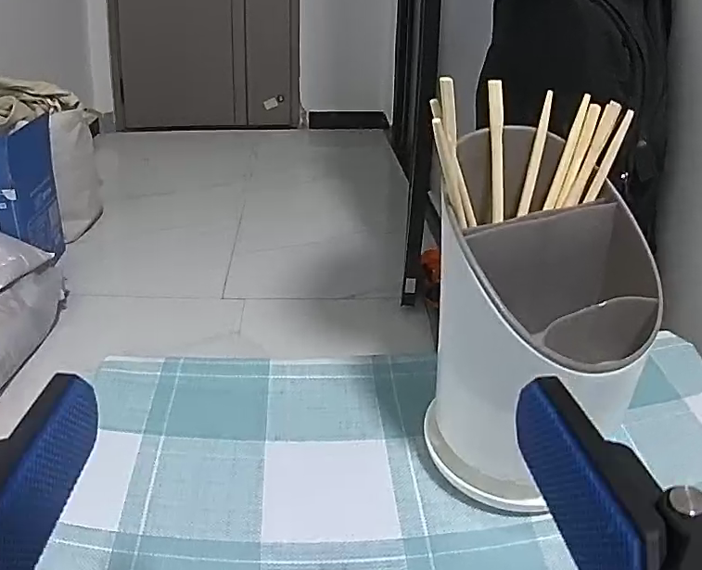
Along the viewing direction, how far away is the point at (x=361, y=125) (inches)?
97.4

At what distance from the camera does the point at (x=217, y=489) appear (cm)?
28.6

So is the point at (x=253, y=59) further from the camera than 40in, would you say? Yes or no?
yes

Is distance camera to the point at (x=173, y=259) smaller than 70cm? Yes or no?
no

